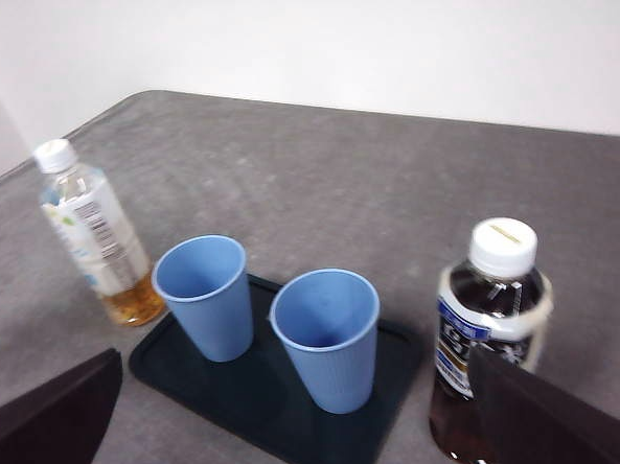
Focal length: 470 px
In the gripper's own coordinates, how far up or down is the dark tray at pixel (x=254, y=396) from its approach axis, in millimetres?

210 down

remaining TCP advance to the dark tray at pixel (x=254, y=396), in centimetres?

24.9

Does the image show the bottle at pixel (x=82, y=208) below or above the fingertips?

above

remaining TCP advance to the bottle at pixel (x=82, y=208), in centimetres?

29.6

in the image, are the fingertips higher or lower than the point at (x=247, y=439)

higher

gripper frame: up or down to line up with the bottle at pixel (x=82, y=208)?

down

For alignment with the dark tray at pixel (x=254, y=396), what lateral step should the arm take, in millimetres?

36 left

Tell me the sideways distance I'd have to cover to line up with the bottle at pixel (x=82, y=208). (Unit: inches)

7.3 left

